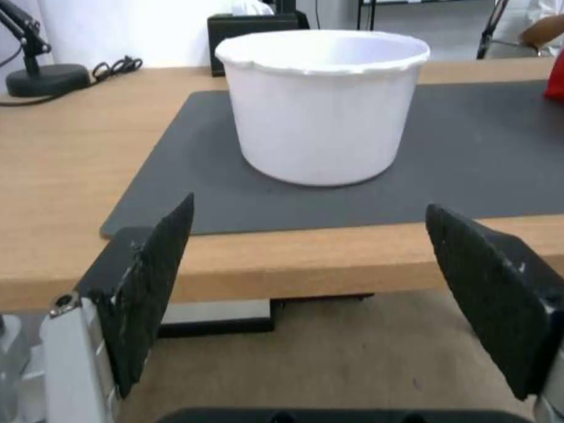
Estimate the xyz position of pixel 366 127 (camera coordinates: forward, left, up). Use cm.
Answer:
(29.9, -8.4, 6.3)

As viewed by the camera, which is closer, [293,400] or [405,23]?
[293,400]

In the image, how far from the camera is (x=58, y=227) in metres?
0.294

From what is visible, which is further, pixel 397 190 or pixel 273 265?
pixel 397 190

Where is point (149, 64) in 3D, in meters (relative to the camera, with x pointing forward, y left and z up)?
(0.798, 0.349, 0.293)

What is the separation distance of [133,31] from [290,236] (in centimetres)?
72.1

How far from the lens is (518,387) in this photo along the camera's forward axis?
80 millimetres

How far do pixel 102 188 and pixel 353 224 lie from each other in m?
0.282

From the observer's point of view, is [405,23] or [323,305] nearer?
[323,305]

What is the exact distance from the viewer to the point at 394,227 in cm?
28.1

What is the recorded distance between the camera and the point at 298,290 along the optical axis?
262 mm

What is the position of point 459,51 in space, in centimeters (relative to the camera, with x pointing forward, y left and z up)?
(296.4, -176.7, 119.5)

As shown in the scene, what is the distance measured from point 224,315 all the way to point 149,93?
76.7cm

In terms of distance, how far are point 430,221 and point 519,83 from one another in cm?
69.3

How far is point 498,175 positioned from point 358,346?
0.909m

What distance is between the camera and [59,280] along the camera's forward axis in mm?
248

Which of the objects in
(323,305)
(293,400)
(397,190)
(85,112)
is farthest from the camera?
(323,305)

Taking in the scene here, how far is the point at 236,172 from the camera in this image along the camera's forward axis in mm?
358

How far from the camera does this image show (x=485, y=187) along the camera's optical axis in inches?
12.72

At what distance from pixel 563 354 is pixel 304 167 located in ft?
0.837

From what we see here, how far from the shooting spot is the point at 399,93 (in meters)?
0.293

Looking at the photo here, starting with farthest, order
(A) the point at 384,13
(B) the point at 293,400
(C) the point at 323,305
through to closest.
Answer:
(A) the point at 384,13
(C) the point at 323,305
(B) the point at 293,400

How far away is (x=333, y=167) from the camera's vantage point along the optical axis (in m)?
0.315
